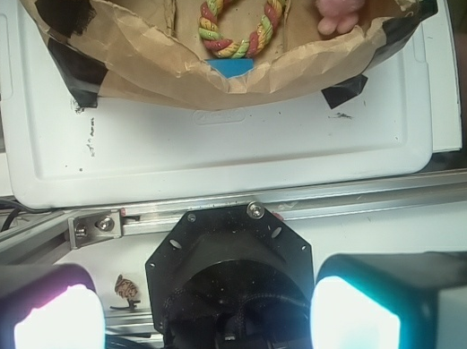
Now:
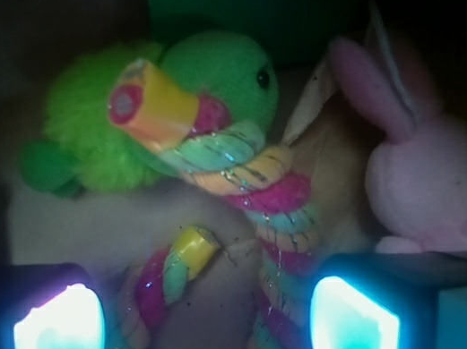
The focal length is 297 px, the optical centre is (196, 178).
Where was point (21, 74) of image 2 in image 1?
out of view
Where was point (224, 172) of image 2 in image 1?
out of view
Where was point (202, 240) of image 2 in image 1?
out of view
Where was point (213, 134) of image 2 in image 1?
out of view
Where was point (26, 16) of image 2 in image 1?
out of view
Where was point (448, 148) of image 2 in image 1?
out of view
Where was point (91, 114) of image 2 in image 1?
out of view
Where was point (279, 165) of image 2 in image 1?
out of view
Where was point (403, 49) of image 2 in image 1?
out of view
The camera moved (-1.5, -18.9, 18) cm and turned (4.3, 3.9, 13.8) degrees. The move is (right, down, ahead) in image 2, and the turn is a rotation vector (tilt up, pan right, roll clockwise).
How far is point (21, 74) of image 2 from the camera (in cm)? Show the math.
In image 1: out of view, so can't triangulate
Depth by eye: about 9.7 cm
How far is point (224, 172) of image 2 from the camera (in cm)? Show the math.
In image 1: out of view, so can't triangulate
Depth by eye: about 5.8 cm
